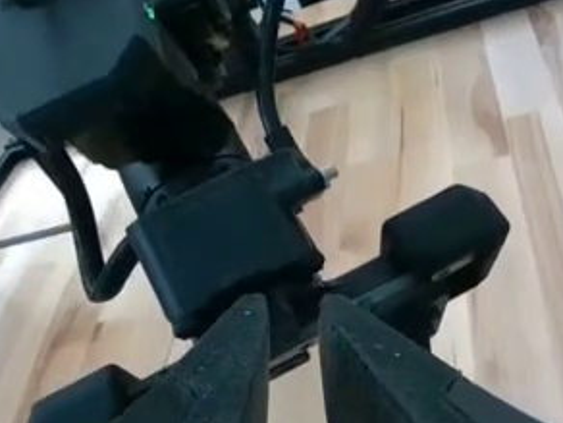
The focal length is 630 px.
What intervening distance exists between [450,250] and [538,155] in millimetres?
301

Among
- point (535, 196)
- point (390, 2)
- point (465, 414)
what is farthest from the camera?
point (390, 2)

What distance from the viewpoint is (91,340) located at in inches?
20.42

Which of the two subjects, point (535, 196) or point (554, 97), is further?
point (554, 97)

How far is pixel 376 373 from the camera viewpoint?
0.251 feet

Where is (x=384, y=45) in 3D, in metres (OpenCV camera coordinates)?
(0.109, -0.177, 0.678)

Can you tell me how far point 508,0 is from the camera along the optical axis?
0.637m

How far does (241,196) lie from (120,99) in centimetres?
5.0

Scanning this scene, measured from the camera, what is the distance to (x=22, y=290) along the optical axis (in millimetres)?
616

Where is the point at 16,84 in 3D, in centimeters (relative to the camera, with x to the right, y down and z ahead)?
(-8.5, -4.1, 19.4)

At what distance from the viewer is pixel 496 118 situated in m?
0.530

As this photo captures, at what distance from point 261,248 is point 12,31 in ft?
0.361

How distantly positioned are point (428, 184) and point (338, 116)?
15.2 centimetres

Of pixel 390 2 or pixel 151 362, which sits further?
pixel 390 2

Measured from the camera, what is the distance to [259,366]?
0.080 m

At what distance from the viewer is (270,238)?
0.186 meters

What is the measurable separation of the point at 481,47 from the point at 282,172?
48.8cm

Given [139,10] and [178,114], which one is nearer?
[139,10]

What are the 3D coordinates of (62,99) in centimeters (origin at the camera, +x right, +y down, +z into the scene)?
(-6.8, -3.5, 18.9)

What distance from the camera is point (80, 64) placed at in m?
0.190

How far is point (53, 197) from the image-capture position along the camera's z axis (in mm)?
732

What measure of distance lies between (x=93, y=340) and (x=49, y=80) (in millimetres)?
369

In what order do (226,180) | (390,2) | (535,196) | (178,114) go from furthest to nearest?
(390,2)
(535,196)
(178,114)
(226,180)
